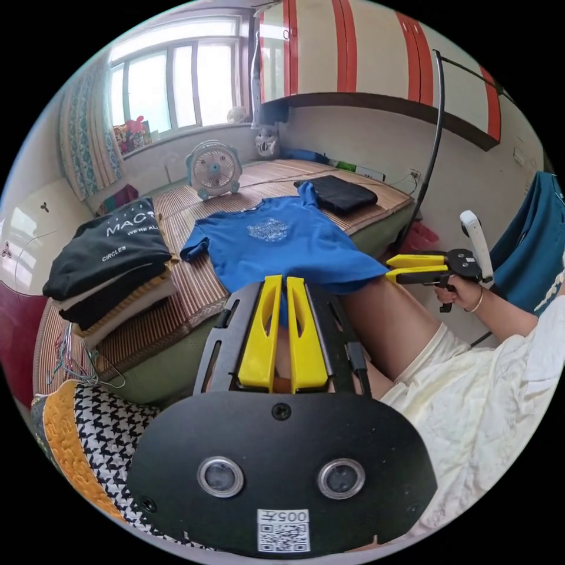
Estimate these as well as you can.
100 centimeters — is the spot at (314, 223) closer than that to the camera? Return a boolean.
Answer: True
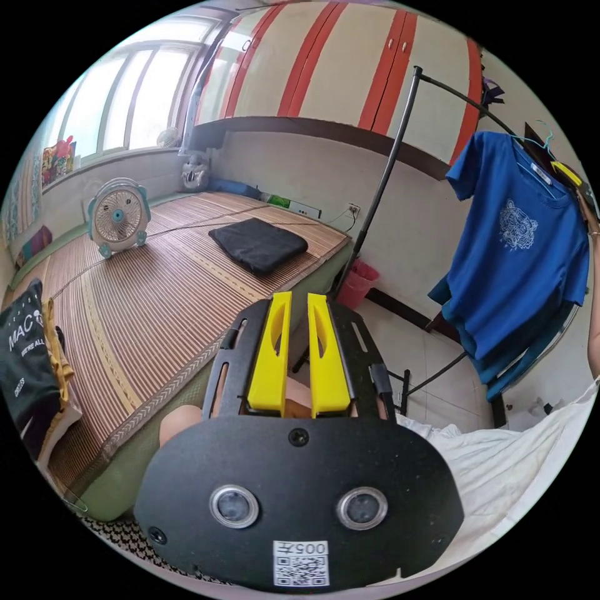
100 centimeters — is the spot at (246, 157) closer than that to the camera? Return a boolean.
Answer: False
